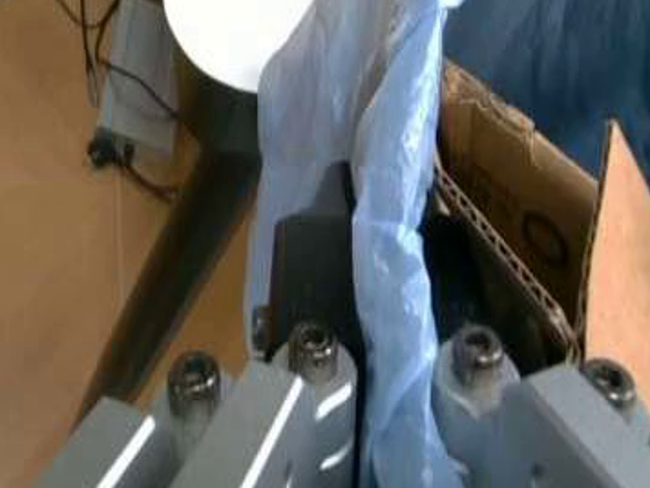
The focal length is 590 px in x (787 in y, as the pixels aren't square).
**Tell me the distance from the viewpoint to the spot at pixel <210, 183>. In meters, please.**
0.371

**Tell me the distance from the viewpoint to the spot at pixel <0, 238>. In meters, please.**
0.888

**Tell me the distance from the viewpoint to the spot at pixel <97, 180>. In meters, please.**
0.999

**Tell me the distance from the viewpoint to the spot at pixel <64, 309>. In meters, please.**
0.903

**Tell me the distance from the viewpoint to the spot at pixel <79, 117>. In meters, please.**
1.021

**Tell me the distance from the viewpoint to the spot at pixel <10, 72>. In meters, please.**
0.984

